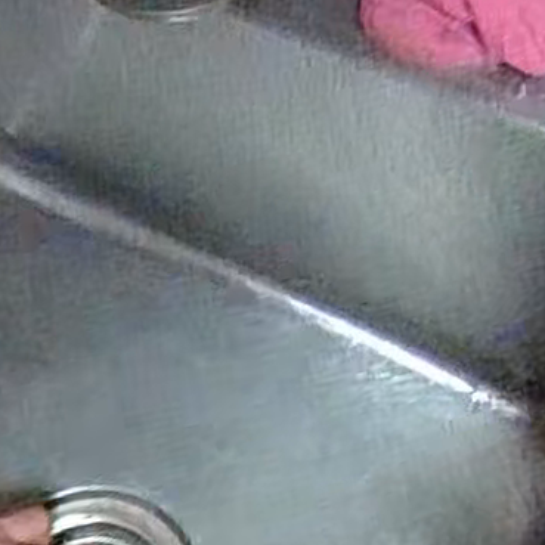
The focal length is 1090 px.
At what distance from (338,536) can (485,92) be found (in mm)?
267

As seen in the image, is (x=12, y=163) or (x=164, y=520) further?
(x=12, y=163)

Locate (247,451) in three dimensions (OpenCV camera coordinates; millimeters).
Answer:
(-14, 97, 596)

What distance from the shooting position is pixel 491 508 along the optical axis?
575mm

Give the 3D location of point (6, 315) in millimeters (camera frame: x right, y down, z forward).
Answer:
(-153, 25, 629)

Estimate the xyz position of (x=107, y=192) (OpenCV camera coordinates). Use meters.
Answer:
(-0.098, -0.047, 0.644)

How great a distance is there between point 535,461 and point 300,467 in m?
0.125

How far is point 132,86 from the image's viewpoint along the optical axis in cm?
63.8

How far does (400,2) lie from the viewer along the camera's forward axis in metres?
0.405

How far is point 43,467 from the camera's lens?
1.960 feet

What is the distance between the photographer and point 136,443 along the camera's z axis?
60.3cm

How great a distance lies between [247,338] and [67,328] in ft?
0.342

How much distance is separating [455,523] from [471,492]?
0.060 ft

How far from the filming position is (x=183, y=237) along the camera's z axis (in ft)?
2.083

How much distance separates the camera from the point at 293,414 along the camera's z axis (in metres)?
0.603

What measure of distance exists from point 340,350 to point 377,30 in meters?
0.239

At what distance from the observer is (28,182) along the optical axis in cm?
64.8

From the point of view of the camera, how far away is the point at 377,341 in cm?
61.2

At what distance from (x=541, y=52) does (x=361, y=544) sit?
28.5 cm

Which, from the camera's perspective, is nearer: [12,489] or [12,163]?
[12,489]

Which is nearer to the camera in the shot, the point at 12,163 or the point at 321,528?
the point at 321,528
